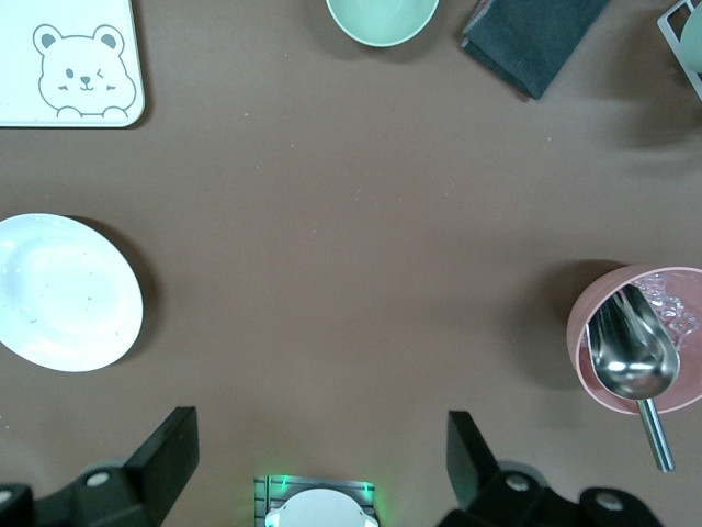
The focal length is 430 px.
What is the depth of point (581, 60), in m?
0.491
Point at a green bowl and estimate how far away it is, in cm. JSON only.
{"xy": [378, 22], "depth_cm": 47.4}
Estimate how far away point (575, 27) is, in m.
0.466
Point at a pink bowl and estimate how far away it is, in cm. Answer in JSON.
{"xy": [683, 280], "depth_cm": 52.9}
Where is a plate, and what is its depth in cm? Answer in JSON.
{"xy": [71, 306], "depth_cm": 58.2}
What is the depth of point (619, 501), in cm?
9.4
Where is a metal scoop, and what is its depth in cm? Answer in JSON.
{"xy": [634, 356], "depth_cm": 53.0}
